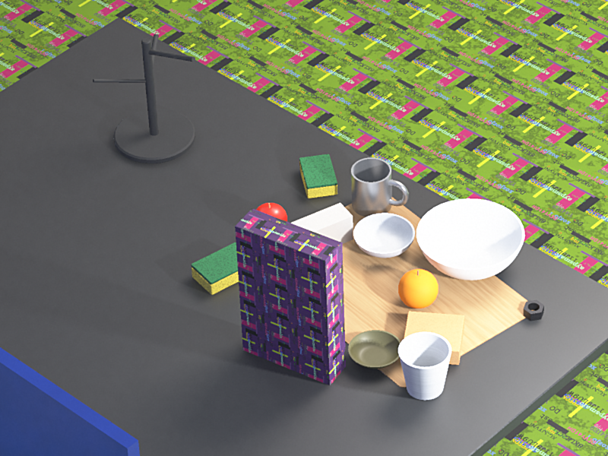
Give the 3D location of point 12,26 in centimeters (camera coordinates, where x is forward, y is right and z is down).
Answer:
(668.5, -74.9, -51.9)

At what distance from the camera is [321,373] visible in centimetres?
433.4

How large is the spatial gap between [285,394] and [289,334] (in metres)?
0.101

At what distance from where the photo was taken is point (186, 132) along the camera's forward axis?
15.889ft

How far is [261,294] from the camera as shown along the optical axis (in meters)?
4.298

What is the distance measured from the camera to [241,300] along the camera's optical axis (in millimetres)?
4336

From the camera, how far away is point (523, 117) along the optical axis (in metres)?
6.334

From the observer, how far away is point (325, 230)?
4.567 meters

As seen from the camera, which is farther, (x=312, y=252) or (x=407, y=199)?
(x=407, y=199)

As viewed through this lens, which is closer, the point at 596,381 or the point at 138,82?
the point at 138,82

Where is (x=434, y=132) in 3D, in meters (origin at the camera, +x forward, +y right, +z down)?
(6.300, 0.316, -0.231)

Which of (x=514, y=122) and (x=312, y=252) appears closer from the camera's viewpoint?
(x=312, y=252)

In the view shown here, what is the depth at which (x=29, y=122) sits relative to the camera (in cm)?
490.3

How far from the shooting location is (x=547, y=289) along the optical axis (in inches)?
177.32

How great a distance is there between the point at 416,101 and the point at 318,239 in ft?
7.335

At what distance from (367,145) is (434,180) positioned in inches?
8.19

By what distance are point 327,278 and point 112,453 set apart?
0.806 m
